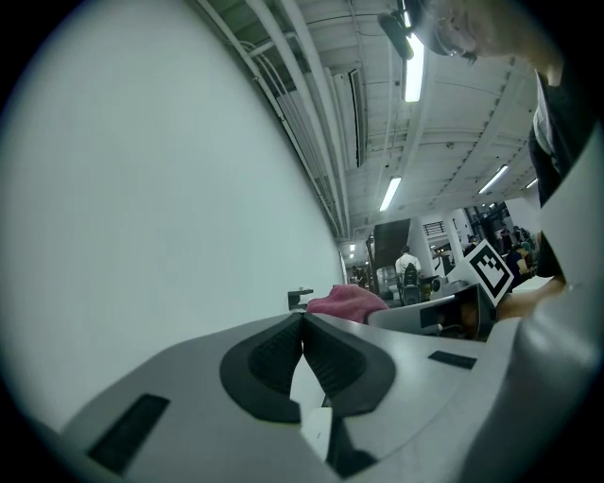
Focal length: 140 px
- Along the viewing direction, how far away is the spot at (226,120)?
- In this image, the depth of the spot at (226,120) is roughly 0.452 metres.
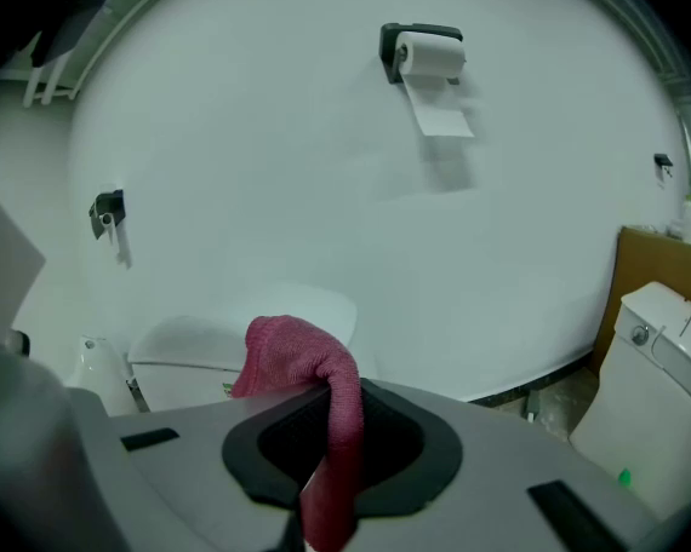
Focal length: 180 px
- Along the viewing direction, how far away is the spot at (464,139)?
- In this image, the depth of the spot at (464,139) is roughly 0.309 metres.
